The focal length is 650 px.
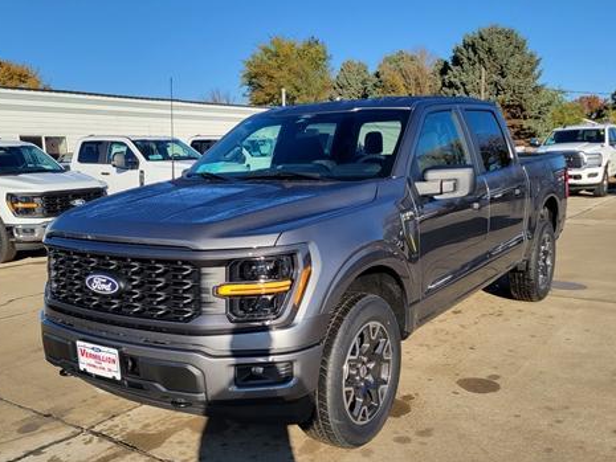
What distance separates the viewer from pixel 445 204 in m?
4.33

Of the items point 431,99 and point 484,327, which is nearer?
point 431,99

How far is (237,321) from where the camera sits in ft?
9.52

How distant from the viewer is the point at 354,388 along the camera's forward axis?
3376 millimetres

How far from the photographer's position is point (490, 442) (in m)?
3.57

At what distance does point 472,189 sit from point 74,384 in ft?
9.87

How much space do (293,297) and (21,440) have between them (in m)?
1.96

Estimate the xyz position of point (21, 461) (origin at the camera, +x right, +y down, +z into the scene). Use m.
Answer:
(-1.54, 1.24, 3.41)

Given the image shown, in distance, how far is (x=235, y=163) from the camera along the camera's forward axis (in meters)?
4.53

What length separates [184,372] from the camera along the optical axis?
113 inches

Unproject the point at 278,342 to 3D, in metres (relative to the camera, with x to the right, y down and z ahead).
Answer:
(-0.13, 0.50, 2.89)

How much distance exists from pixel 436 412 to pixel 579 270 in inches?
194

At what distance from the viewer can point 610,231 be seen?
11731 mm

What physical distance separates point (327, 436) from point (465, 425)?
976 millimetres

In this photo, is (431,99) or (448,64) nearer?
(431,99)

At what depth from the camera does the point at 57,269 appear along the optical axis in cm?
348

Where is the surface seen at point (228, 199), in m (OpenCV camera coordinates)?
(-0.43, -0.17, 3.52)

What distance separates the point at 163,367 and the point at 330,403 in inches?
32.5

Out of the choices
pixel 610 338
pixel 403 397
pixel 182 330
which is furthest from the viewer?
pixel 610 338

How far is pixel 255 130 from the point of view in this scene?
15.9ft

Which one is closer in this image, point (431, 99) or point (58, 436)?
point (58, 436)

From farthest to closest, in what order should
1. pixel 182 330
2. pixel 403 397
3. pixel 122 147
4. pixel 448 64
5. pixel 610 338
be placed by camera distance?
pixel 448 64 > pixel 122 147 > pixel 610 338 > pixel 403 397 > pixel 182 330

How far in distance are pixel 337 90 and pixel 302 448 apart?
5981 centimetres
